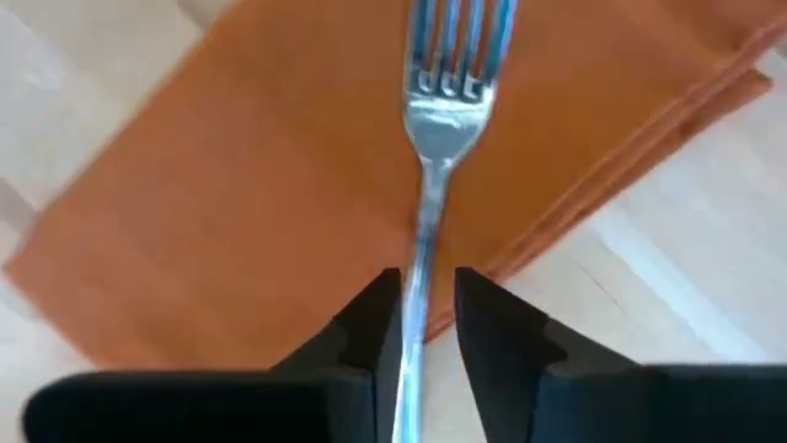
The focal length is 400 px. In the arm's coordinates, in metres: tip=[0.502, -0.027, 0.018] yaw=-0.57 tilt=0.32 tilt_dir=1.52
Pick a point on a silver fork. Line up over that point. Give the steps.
Silver fork: pixel (445, 85)
Where the gripper would land: (434, 273)
Offset right in the picture ≈ 0.002 m
Offset up in the picture ≈ 0.060 m
Picture right, in the arm's axes = (cos(yaw), sin(yaw)) = (cos(-0.57), sin(-0.57)) = (0.842, -0.540)
Picture up, in the arm's axes = (-sin(yaw), cos(yaw)) = (0.540, 0.842)
Move = offset right × picture right + offset up × picture up = 0.002 × (0.842, -0.540) + 0.060 × (0.540, 0.842) = (0.034, 0.049) m
Target = tip + move = (0.502, -0.027) + (0.034, 0.049) = (0.536, 0.022) m
Distance to move = √(0.034² + 0.049²) = 0.060 m
Lined up before the move (within 0.02 m)? 0.060 ≥ 0.02, so no
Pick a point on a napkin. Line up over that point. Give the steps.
Napkin: pixel (246, 211)
Where the gripper would land: (434, 273)
Offset right in the picture ≈ -0.066 m
Offset up in the picture ≈ 0.019 m
Picture right, in the arm's axes = (cos(yaw), sin(yaw)) = (cos(-0.57), sin(-0.57)) = (0.842, -0.540)
Picture up, in the arm's axes = (-sin(yaw), cos(yaw)) = (0.540, 0.842)
Move = offset right × picture right + offset up × picture up = -0.066 × (0.842, -0.540) + 0.019 × (0.540, 0.842) = (-0.045, 0.052) m
Target = tip + move = (0.502, -0.027) + (-0.045, 0.052) = (0.457, 0.025) m
Distance to move = √((-0.045)² + 0.052²) = 0.069 m
Lined up before the move (within 0.02 m)? 0.069 ≥ 0.02, so no
